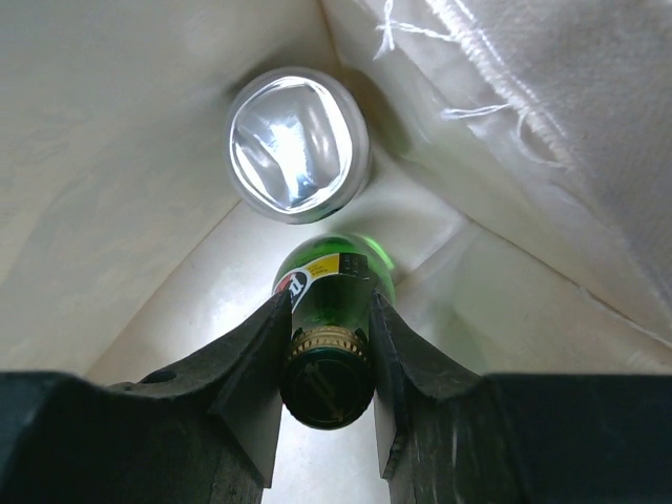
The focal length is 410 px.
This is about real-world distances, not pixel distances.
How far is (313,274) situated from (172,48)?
8.8 centimetres

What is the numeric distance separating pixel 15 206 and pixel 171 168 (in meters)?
0.068

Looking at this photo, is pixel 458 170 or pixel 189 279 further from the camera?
pixel 189 279

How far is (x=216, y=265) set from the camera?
30.2cm

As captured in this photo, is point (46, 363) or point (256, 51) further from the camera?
point (46, 363)

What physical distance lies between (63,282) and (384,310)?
15.0cm

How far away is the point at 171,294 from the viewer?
11.99 inches

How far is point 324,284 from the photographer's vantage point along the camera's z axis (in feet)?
0.505

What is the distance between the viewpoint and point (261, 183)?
0.489 feet

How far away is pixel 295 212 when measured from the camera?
0.496 feet

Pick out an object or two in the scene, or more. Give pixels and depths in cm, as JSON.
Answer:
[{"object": "can", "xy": [298, 145], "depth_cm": 14.6}, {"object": "green bottle", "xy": [336, 281], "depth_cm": 15.4}]

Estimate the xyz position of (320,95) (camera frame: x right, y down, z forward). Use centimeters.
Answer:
(-0.8, -5.3, 14.3)

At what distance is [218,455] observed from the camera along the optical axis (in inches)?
2.78

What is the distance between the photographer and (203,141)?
178 mm

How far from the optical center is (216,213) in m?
0.283

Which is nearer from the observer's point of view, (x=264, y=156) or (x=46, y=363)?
(x=264, y=156)

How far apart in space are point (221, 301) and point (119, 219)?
5.27 inches

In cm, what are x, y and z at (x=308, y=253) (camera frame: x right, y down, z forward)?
(-1.6, 0.2, 18.0)
